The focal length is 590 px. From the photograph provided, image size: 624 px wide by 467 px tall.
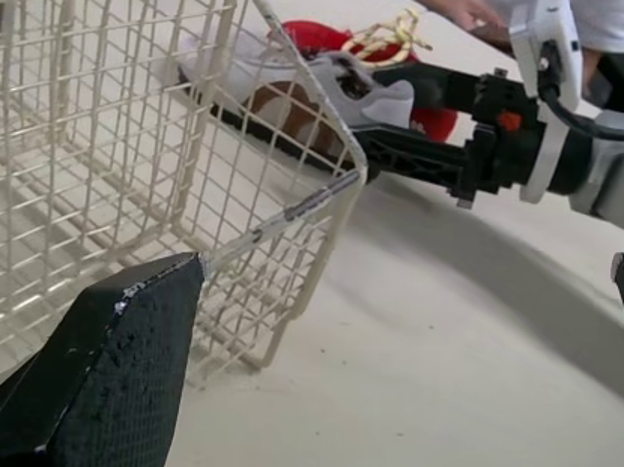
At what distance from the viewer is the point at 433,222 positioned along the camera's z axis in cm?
33.4

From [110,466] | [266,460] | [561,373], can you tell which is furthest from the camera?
[561,373]

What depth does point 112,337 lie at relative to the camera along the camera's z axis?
6.8 cm

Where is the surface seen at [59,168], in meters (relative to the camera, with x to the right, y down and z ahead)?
(-0.108, -0.028, 0.263)

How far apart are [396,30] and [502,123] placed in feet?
0.382

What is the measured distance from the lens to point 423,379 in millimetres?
250

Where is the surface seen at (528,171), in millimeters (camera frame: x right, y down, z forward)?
(120, -34, 318)

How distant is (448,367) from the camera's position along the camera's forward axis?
26.1 cm

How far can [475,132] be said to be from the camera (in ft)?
1.032

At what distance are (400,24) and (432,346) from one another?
0.765 ft

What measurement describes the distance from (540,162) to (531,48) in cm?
6.1

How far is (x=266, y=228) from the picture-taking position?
0.173 metres

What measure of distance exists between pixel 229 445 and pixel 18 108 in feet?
0.620

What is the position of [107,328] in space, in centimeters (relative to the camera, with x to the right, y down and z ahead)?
(-2.3, 1.1, 6.9)

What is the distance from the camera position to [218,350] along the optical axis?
0.228 metres

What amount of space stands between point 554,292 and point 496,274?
1.44 inches

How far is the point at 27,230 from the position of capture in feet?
0.800

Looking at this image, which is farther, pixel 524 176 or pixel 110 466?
pixel 524 176

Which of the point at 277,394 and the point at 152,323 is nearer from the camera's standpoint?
the point at 152,323

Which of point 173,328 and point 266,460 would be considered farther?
point 266,460

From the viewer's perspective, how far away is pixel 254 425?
20.9 cm

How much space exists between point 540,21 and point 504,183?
0.088 metres

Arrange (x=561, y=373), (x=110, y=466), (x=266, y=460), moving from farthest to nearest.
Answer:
1. (x=561, y=373)
2. (x=266, y=460)
3. (x=110, y=466)
